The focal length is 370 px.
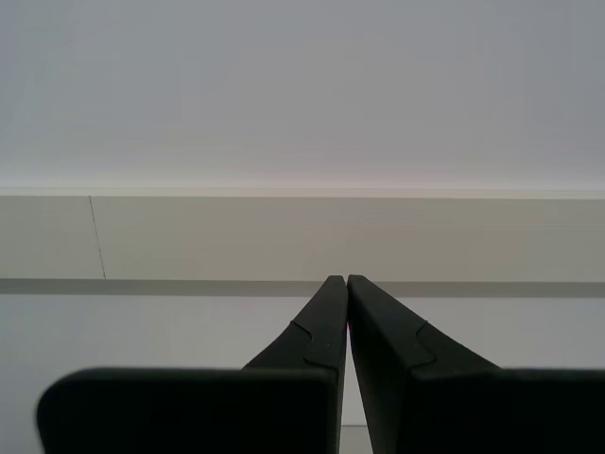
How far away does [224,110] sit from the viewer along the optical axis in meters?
0.484

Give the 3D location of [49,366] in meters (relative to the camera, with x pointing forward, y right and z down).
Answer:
(0.607, -0.423, 0.230)

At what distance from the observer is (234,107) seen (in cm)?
48.2

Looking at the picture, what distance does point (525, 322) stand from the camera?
1.809 feet

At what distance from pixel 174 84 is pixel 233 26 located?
0.105 m

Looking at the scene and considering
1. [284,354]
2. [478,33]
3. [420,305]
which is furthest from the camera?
[420,305]

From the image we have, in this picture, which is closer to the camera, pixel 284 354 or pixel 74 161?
pixel 284 354

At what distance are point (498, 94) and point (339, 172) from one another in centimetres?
22.5

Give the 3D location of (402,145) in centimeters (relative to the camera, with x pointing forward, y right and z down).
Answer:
(49.3, 13.1, -11.1)

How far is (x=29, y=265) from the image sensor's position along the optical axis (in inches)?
21.38

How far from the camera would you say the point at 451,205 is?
1.604 ft

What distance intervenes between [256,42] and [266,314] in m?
0.381

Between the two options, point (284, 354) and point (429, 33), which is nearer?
point (284, 354)

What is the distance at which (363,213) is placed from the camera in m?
0.497

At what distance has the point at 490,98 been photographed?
47.1 cm

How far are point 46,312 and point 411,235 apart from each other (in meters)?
0.571

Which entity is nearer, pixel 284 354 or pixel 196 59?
pixel 284 354

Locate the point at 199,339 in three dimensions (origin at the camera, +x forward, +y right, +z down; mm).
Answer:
(585, -166, 176)

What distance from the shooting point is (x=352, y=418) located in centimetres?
60.9

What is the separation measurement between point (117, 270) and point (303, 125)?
13.48 inches

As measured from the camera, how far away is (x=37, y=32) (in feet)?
1.506

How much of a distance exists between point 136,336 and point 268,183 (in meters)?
0.329

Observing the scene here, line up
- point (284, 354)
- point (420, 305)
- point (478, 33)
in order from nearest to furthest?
1. point (284, 354)
2. point (478, 33)
3. point (420, 305)
